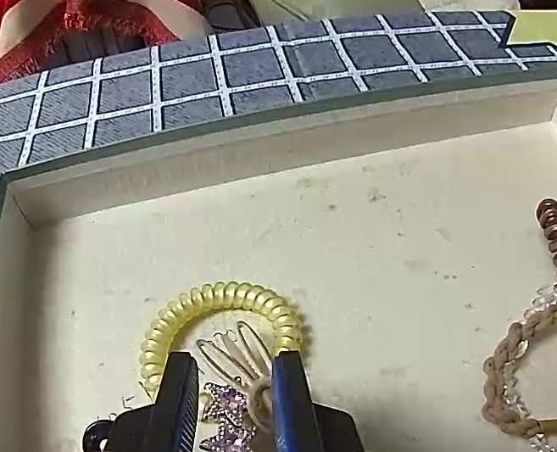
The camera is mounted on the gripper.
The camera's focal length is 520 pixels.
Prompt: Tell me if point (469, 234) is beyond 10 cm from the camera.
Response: yes

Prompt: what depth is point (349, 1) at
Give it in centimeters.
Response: Roughly 53.8 cm from the viewpoint.

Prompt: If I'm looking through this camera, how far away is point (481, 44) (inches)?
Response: Around 12.9 in.

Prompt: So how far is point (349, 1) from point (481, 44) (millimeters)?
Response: Around 250 mm, point to point.

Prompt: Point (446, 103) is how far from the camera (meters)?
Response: About 0.242 m.

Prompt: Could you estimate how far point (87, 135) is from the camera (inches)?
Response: About 11.0 in from the camera.

